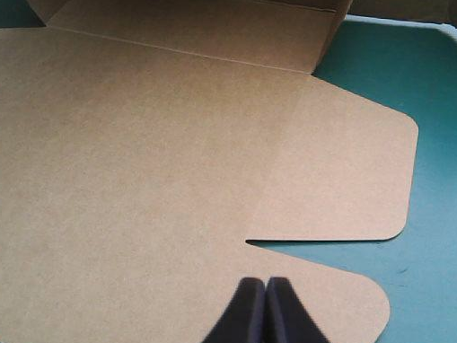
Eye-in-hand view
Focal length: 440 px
| the box at pixel (x=153, y=159) left-right relation to gripper | left |
